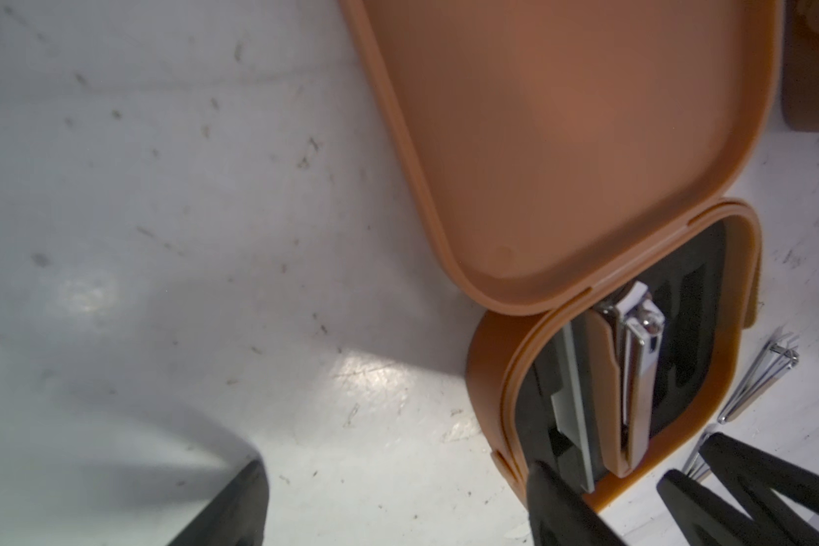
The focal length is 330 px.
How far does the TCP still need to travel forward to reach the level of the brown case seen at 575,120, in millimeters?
Approximately 23 mm.
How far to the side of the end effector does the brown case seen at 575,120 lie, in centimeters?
Probably 4.0 cm right.
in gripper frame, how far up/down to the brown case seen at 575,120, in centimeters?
Move the gripper 8.7 cm up.
